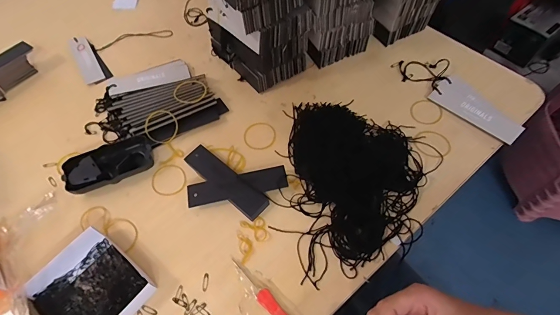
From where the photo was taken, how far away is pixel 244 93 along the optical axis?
0.521 m

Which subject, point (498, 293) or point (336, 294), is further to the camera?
point (498, 293)

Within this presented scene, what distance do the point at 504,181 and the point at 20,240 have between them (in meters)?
1.248

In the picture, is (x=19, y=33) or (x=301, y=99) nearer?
(x=301, y=99)

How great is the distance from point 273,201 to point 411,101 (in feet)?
0.862

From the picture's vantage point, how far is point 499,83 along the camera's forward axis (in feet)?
1.795

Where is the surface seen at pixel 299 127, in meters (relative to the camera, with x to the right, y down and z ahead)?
(0.028, -0.043, 0.471)

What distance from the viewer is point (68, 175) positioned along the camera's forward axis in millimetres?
413

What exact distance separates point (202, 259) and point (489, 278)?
106.2 centimetres

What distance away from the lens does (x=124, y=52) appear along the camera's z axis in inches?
22.77

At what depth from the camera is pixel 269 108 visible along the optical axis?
501mm

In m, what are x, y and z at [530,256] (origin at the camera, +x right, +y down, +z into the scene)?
(0.813, 0.324, 1.077)

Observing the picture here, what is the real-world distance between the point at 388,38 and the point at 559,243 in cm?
100.9

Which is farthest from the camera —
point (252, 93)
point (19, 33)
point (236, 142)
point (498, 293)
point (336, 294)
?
point (498, 293)

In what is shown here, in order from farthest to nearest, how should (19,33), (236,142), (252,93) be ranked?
1. (19,33)
2. (252,93)
3. (236,142)

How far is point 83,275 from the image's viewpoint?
37.2cm

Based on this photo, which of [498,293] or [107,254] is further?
[498,293]

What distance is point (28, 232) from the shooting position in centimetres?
39.6

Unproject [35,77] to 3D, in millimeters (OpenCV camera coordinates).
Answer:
(-414, -135, 551)

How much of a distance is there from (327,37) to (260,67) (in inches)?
4.52

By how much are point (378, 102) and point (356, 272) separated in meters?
0.251

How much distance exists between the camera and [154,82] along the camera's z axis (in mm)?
526

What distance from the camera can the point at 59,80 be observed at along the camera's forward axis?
544 mm
